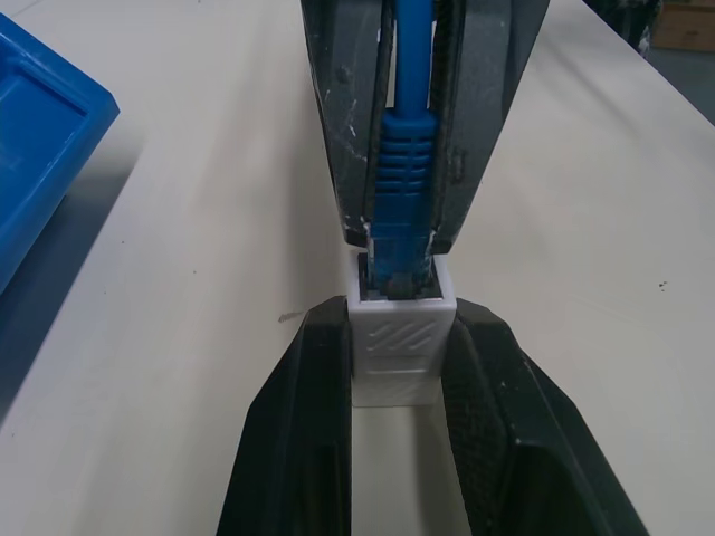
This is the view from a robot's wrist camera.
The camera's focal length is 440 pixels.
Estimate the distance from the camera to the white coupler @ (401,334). 83 mm
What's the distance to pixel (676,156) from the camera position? 174 mm
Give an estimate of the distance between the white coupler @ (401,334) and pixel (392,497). 34 mm
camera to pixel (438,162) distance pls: 64 mm
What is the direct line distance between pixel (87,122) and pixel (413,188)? 116 mm
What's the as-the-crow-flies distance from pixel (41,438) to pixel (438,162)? 107 mm
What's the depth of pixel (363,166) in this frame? 64 mm
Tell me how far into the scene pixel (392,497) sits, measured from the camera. 88 mm
